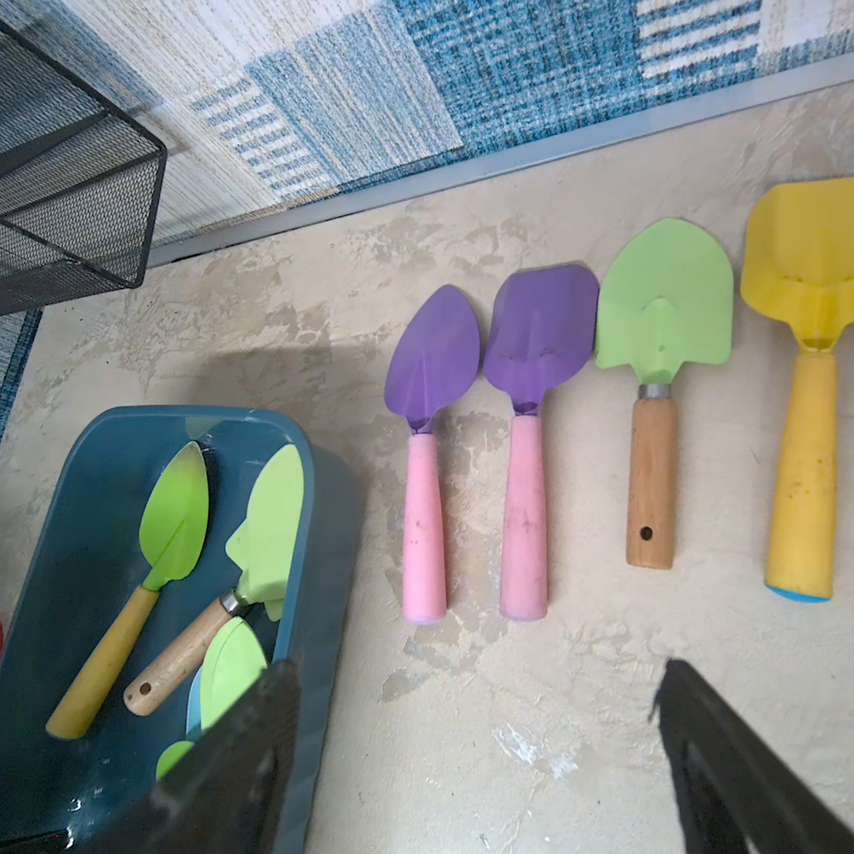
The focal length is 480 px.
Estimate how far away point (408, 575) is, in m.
0.275
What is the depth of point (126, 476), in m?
0.390
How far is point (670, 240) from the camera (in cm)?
28.6
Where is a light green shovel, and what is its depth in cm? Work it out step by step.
Location: (665, 309)
Opposite edges: (652, 567), (669, 219)
Apparent span = sqrt((669 - 652)**2 + (567 - 219)**2) = 348 px
Real span ~ 19.2 cm
Distance = focal length * real span / apparent span = 480 * 19.2 / 348 = 26.5 cm
